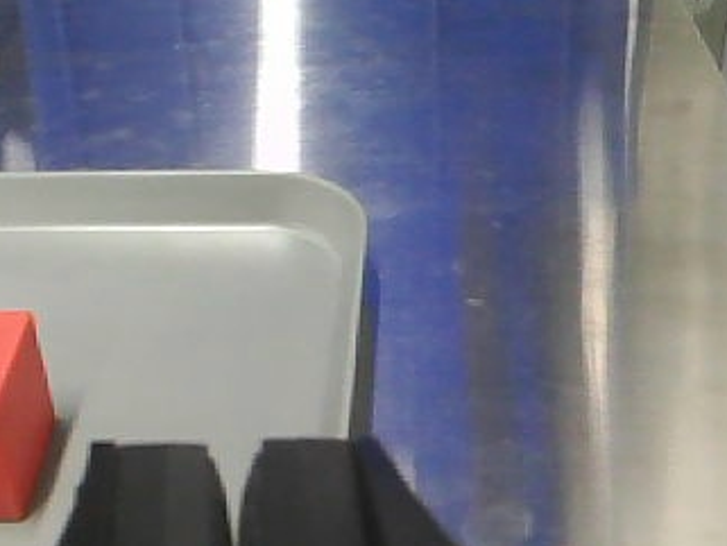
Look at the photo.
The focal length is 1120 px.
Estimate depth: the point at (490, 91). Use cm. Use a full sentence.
The estimated depth of the point at (490, 91) from the camera is 43.8 centimeters.

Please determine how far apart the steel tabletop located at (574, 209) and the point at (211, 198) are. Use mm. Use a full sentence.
The distance of the steel tabletop located at (574, 209) from the point at (211, 198) is about 115 millimeters.

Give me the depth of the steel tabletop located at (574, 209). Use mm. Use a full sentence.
From the lens, the steel tabletop located at (574, 209) is about 366 millimeters away.

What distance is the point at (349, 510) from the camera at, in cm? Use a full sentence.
From where the picture was taken, the point at (349, 510) is about 10.2 centimeters away.

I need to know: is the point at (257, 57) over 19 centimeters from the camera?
Yes

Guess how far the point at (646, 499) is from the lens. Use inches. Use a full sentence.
The point at (646, 499) appears at a camera distance of 10.5 inches.

